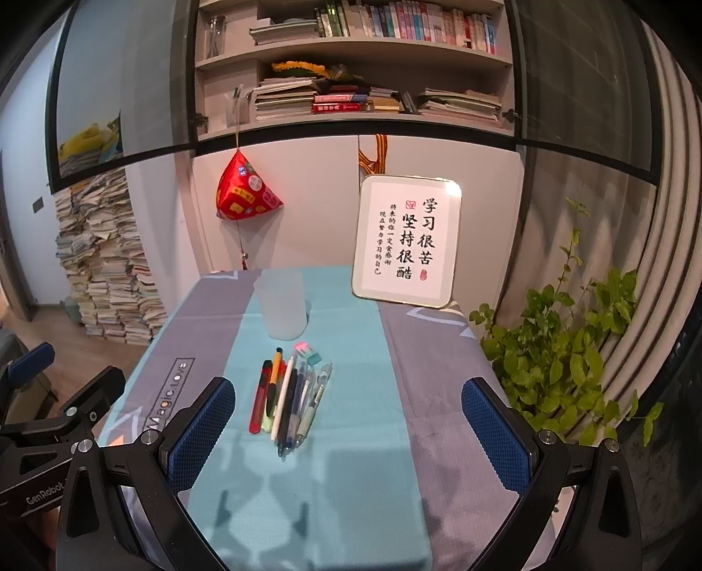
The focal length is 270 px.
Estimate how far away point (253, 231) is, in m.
0.800
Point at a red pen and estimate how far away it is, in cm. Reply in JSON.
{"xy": [257, 415], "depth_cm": 30.2}
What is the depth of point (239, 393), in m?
0.332
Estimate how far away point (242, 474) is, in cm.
23.4
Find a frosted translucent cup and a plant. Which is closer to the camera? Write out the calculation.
Frosted translucent cup: at (279, 288), depth ≈ 40.9 cm
Plant: at (547, 361), depth ≈ 51.0 cm
Depths: 40.9 < 51.0
Closer: frosted translucent cup
